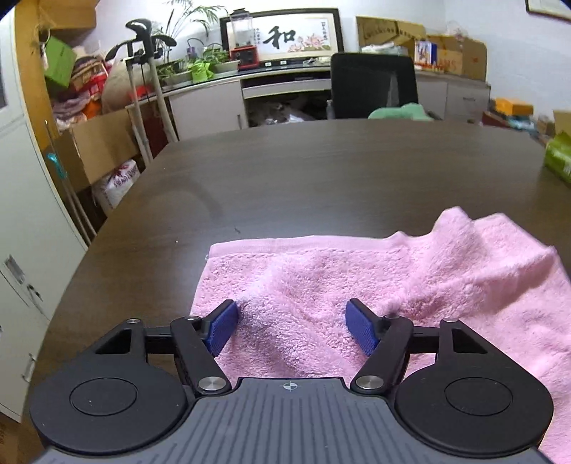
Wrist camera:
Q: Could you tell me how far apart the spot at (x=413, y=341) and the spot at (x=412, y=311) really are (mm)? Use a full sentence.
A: The distance of the spot at (x=413, y=341) from the spot at (x=412, y=311) is about 67mm.
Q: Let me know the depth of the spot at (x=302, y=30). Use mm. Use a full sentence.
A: In camera coordinates, the spot at (x=302, y=30) has a depth of 1458mm.
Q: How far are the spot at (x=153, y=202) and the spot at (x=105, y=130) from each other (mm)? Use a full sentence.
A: A string stretched from the spot at (x=153, y=202) to the spot at (x=105, y=130) would measure 1288mm.
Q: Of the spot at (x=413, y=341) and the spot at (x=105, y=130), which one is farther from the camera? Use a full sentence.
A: Between the spot at (x=413, y=341) and the spot at (x=105, y=130), the one that lies farther from the camera is the spot at (x=105, y=130).
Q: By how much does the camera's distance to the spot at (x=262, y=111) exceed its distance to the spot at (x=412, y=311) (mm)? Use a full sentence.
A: How much farther the spot at (x=262, y=111) is than the spot at (x=412, y=311) from the camera: 1286mm.
